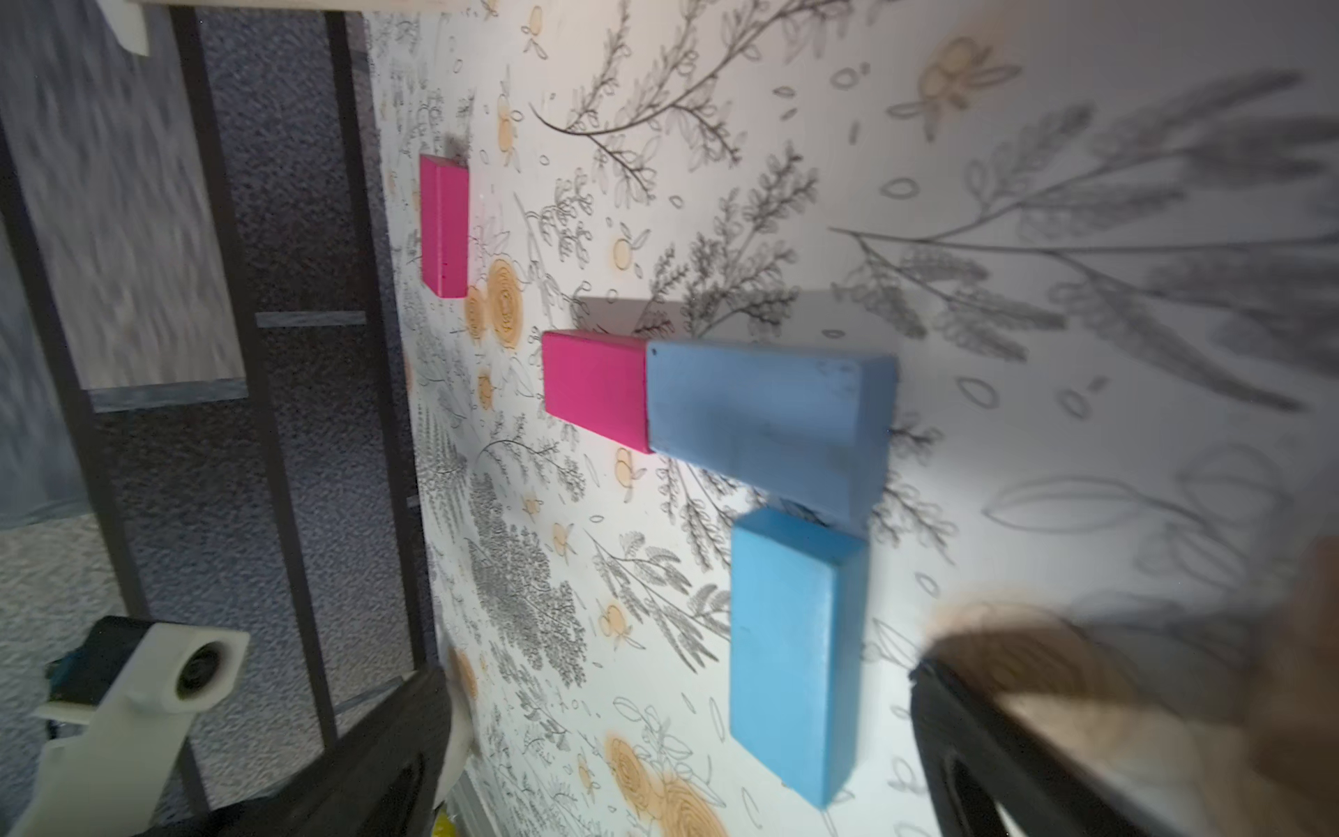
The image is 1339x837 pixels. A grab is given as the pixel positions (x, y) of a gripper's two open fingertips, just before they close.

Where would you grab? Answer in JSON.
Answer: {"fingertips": [[679, 296], [679, 486]]}

